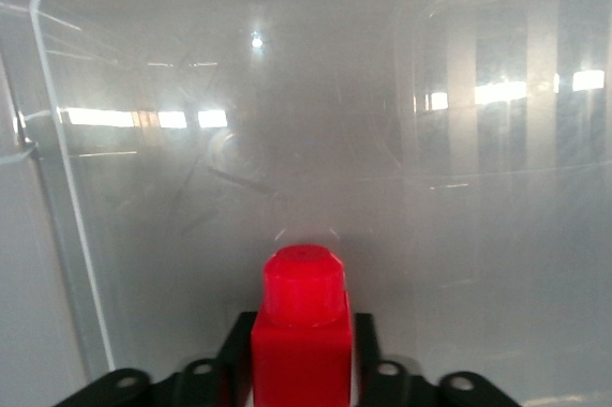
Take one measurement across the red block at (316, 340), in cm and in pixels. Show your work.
Physical size ≈ 3.1 cm
Edge pixels: (251, 340), (353, 340)
Apparent size = 353 − 251 = 102 px
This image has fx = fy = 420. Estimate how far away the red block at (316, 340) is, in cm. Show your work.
Depth = focal length × physical size / apparent size = 420 × 3.1 / 102 = 12.8 cm
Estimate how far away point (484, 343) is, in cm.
16.7
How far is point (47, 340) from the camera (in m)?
0.167
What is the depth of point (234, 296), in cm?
16.4
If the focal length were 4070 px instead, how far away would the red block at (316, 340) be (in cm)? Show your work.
Depth = focal length × physical size / apparent size = 4070 × 3.1 / 102 = 123.7 cm
